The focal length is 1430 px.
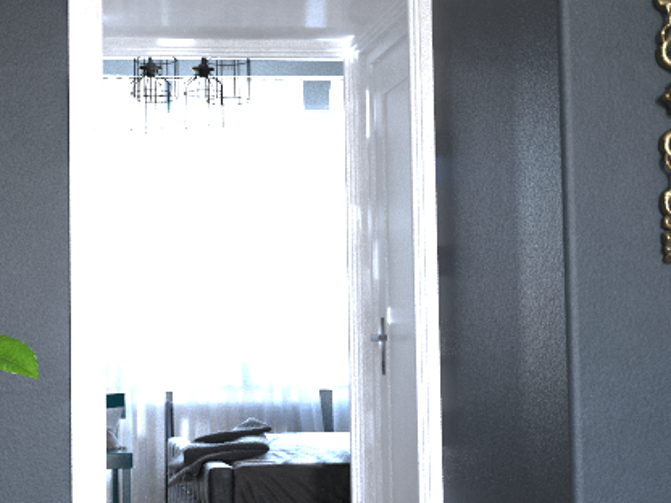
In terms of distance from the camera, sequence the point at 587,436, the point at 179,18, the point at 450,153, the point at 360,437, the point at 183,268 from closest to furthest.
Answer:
1. the point at 587,436
2. the point at 450,153
3. the point at 179,18
4. the point at 360,437
5. the point at 183,268

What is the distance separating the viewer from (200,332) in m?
8.94

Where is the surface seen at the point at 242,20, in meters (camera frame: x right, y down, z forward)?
(-0.33, -0.82, 5.08)

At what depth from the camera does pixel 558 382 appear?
349 cm

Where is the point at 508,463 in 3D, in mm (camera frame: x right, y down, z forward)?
(452, 560, 3847)

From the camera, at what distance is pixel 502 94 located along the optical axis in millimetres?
3887

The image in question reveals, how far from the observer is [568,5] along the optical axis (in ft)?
11.4

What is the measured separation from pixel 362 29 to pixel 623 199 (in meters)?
2.01

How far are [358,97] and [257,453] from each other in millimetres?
1829

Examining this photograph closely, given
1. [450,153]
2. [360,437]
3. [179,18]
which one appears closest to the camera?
[450,153]

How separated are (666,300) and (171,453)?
15.4 ft

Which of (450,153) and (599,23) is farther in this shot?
(450,153)

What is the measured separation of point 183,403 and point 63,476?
463 cm

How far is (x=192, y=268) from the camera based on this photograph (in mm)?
8908

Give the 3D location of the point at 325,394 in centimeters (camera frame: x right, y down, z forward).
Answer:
(-7, 92, 930)

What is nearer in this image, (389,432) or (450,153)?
(450,153)

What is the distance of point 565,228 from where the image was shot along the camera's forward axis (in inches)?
135

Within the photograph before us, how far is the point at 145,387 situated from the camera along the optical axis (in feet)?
28.9

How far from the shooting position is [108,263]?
8833 millimetres

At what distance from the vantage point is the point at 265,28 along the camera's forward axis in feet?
17.1

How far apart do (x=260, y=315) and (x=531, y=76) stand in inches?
215

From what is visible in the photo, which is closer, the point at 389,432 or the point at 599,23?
the point at 599,23

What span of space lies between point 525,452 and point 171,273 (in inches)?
214
